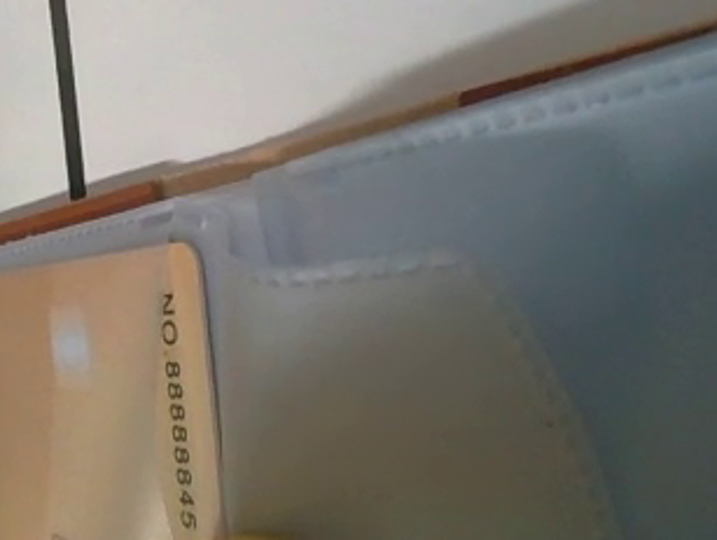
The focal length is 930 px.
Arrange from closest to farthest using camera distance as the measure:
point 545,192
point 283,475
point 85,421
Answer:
point 545,192 < point 283,475 < point 85,421

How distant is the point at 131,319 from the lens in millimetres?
100

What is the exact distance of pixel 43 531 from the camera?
120 millimetres

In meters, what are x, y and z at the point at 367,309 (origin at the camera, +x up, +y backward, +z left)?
(-0.003, -0.080, -0.001)

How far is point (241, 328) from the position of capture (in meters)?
0.090

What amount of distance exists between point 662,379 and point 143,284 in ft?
0.179

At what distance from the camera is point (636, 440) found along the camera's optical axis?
67 millimetres

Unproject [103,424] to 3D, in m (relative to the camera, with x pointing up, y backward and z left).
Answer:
(-0.018, -0.106, 0.030)

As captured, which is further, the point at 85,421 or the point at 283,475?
the point at 85,421

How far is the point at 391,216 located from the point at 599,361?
0.78 inches

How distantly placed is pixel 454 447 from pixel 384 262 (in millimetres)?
16

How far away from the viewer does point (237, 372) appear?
0.300ft

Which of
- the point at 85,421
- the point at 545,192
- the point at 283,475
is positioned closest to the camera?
the point at 545,192

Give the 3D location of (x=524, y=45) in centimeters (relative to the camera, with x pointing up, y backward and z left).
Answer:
(1.8, -7.5, -1.3)

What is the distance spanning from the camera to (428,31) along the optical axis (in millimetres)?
80

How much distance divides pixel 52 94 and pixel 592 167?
0.079m

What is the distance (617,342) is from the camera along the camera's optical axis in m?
0.066

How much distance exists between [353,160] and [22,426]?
0.067 meters

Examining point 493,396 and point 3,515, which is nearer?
point 493,396

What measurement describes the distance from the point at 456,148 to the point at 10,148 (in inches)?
3.12

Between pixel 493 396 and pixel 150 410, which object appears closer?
pixel 493 396

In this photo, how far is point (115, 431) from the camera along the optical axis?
105 millimetres

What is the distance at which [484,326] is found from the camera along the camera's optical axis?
2.86 inches
